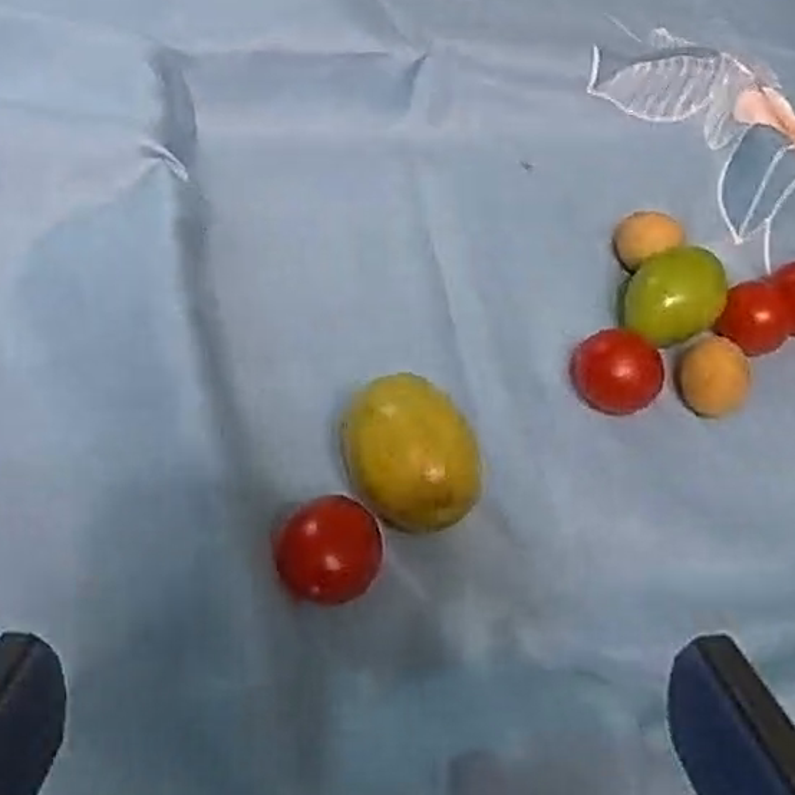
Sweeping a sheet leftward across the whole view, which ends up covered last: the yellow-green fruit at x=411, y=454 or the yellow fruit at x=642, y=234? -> The yellow-green fruit
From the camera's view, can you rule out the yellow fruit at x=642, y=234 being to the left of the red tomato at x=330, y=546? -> Yes
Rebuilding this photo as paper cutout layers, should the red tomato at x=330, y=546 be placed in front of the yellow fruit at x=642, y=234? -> Yes
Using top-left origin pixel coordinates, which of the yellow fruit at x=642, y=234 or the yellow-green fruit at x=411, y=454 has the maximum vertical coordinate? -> The yellow-green fruit
